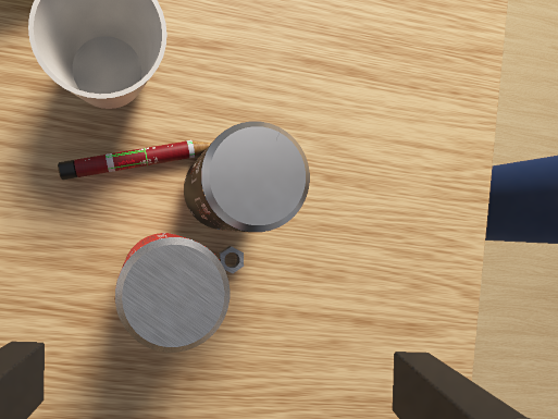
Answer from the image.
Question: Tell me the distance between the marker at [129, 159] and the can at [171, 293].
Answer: 14 centimetres

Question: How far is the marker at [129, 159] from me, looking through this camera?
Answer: 36 centimetres

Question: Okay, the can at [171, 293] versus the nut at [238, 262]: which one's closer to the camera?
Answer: the can

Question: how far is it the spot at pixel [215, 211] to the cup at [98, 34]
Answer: 20 centimetres

